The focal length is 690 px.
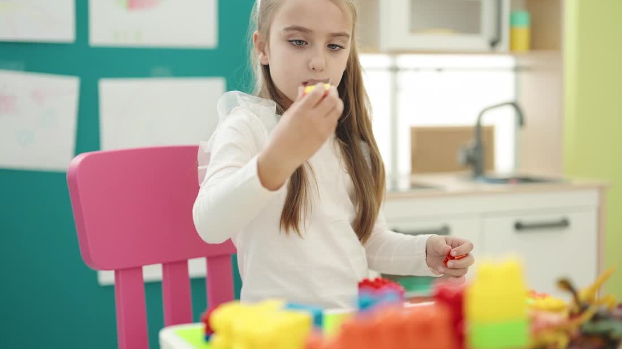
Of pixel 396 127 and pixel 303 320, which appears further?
pixel 396 127

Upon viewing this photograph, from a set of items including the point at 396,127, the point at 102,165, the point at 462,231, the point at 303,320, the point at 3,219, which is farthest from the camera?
the point at 396,127

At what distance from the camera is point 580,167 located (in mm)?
3051

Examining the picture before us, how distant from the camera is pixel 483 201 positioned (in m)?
2.50

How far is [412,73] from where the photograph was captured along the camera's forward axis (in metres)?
3.09

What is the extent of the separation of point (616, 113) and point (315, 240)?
2421 millimetres

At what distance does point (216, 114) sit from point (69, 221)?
1.62 ft

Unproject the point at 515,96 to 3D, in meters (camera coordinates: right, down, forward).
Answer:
(0.97, -0.37, 3.28)

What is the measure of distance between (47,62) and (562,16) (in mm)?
2132

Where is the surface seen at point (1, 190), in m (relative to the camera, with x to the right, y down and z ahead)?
(-0.81, 0.04, 1.78)

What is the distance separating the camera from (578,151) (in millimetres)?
3045

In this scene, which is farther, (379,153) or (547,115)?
(547,115)

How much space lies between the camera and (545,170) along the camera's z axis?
123 inches

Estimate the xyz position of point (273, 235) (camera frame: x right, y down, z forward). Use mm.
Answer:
(-61, 100, 1124)

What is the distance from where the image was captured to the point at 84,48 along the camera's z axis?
184cm

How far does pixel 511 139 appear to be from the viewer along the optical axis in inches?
131

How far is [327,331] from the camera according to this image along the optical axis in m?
0.65

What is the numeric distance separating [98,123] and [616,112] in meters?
2.32

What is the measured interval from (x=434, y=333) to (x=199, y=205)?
53 centimetres

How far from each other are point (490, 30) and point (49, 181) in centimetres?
185

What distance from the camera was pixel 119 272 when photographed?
1054mm

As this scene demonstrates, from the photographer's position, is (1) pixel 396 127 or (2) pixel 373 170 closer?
(2) pixel 373 170

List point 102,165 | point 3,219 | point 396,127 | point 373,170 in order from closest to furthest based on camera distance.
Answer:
point 102,165
point 373,170
point 3,219
point 396,127
